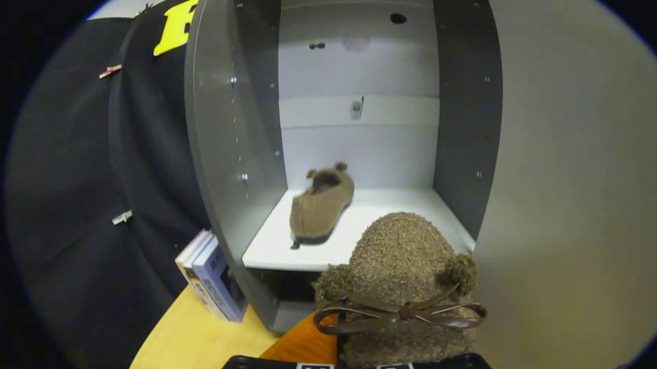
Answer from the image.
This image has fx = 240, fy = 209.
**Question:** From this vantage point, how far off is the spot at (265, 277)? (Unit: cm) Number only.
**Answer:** 39.3

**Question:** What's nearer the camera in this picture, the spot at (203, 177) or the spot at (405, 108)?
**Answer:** spot at (203, 177)

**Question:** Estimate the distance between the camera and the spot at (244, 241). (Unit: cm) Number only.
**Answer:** 33.2

